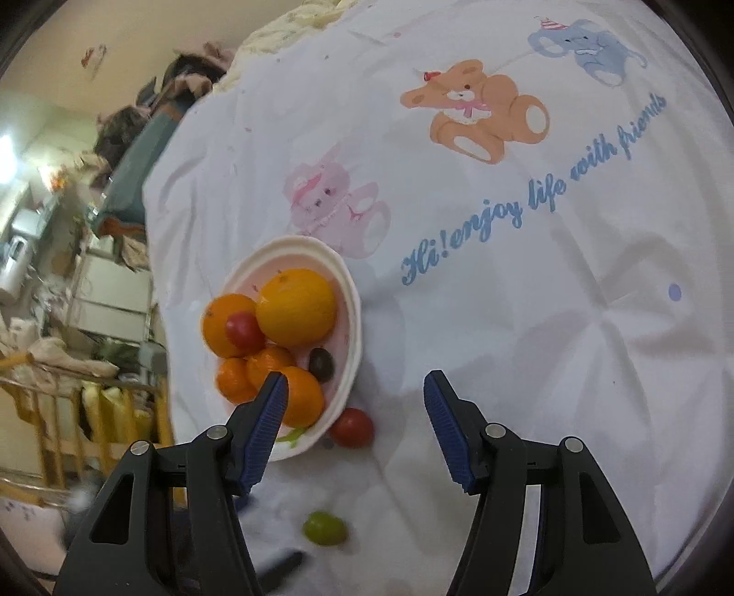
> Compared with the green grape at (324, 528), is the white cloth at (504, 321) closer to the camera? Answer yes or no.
yes
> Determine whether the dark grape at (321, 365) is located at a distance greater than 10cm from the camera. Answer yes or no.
yes
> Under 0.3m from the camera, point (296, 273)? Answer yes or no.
yes
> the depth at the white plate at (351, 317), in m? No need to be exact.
0.20m
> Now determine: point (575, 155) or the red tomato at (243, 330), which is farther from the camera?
the red tomato at (243, 330)
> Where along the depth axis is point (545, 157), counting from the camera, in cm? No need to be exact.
14cm
